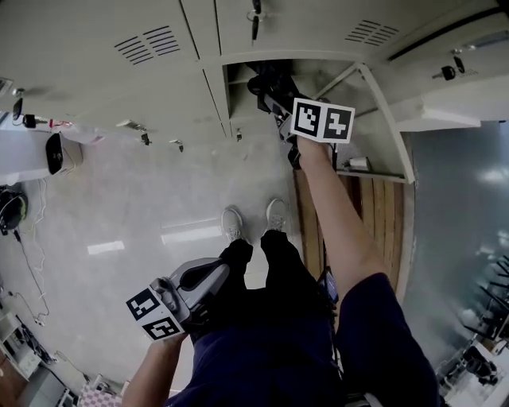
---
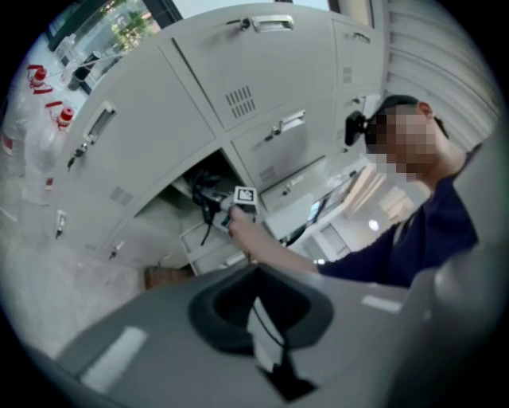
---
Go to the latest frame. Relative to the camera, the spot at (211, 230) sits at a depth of 51.4 centimeters.
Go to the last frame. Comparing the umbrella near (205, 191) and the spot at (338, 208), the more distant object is the spot at (338, 208).
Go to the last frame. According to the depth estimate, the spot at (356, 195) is 386.7 centimeters from the camera.
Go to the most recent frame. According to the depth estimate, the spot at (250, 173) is 43.7 centimeters from the camera.
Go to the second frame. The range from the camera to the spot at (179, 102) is 18.3 centimeters.
